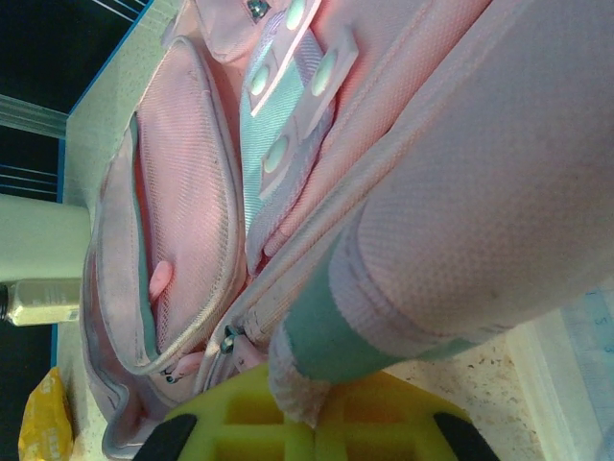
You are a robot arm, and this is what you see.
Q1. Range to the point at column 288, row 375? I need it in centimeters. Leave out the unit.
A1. 6

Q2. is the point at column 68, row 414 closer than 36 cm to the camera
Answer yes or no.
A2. no

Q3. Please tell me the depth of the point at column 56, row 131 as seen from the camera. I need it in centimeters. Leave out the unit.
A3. 72

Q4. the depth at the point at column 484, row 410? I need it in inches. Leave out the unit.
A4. 6

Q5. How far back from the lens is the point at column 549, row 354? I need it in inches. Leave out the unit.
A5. 6

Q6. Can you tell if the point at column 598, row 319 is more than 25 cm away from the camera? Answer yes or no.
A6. no

